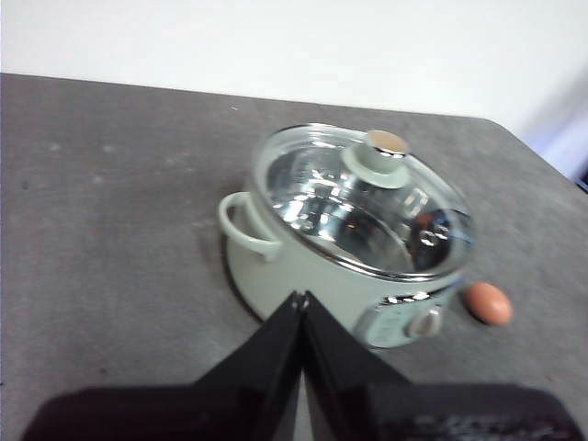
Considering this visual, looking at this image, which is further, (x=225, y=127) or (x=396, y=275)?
(x=225, y=127)

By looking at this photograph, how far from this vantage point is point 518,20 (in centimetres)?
95.4

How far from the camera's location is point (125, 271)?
43.1cm

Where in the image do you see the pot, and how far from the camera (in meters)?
(312,277), 0.347 meters

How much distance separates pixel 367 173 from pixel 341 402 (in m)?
0.328

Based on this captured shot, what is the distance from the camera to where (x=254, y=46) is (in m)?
0.772

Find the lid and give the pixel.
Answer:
(362, 202)

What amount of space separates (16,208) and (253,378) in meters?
0.479

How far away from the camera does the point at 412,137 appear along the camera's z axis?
0.898 metres

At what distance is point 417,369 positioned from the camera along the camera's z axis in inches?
17.61

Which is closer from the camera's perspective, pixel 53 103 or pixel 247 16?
pixel 53 103

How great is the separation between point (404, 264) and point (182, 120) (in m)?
0.426

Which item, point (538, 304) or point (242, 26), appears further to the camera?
point (242, 26)

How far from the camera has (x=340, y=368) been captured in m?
0.084

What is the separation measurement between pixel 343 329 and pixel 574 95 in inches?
56.64

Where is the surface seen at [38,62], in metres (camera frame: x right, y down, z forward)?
(-0.411, -0.248, 0.655)

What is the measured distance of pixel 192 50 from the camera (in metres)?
0.734

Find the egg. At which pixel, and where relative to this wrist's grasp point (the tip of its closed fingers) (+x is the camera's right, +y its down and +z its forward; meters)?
[488, 304], offset (0.230, 0.076, 0.382)

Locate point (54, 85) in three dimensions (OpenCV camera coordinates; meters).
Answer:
(-0.382, -0.210, 0.651)

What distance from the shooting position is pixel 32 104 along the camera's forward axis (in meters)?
0.599
